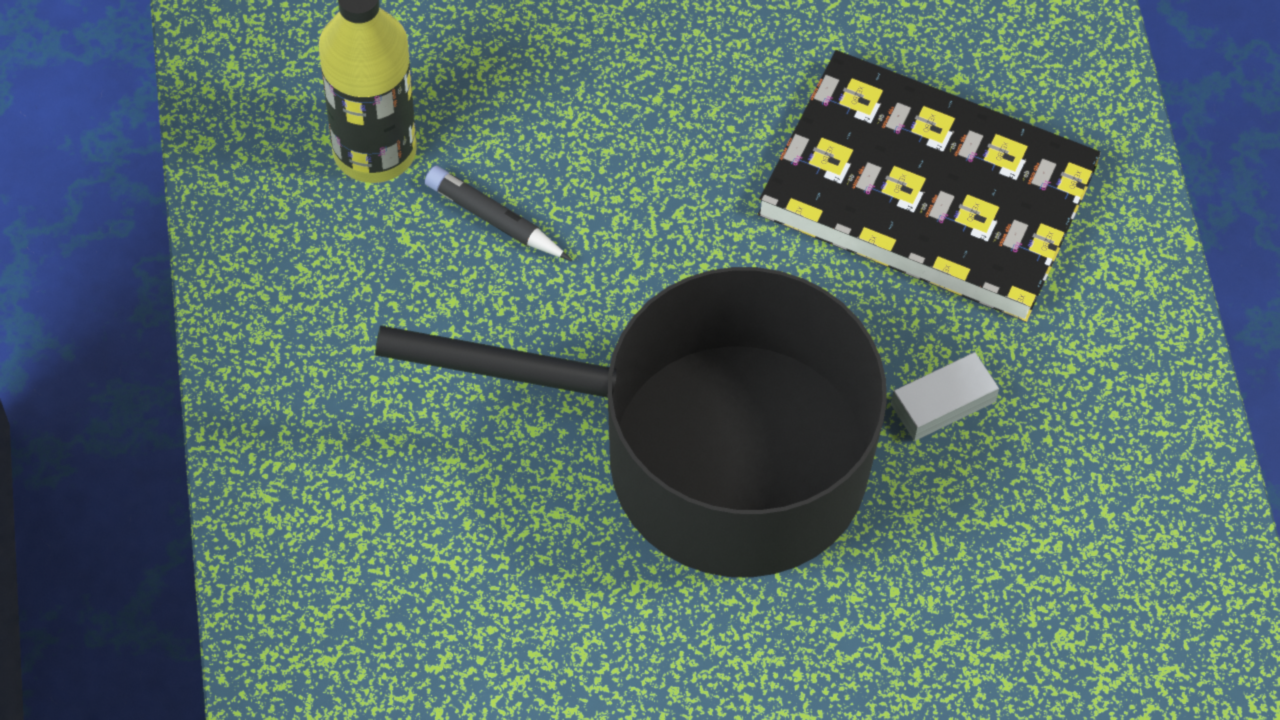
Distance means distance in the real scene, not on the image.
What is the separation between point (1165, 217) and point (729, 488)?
16.58 inches

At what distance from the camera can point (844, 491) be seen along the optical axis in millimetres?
2159

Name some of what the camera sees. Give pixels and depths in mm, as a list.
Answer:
- bottle [368,92]: 2270 mm
- block [944,396]: 2277 mm

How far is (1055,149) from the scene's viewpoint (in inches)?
93.73

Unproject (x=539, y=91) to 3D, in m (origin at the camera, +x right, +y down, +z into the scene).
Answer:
(-0.080, -0.214, 2.426)

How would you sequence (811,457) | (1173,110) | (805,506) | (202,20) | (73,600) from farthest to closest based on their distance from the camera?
(1173,110)
(73,600)
(202,20)
(811,457)
(805,506)

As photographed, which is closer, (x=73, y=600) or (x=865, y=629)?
(x=865, y=629)

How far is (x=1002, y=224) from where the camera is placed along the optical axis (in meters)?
2.348

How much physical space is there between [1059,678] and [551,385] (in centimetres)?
42.4

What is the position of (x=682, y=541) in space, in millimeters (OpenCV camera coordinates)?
(31, 131, 2197)

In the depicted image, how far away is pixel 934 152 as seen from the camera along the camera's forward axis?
2.377 metres

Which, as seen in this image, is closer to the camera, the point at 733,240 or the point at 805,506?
the point at 805,506

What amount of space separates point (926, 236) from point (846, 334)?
0.153 metres

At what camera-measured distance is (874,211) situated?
7.713 ft

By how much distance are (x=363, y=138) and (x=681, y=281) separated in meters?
0.289

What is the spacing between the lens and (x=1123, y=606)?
7.296ft

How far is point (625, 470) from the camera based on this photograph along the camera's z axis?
2184 millimetres

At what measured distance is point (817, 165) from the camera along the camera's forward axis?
2.370m
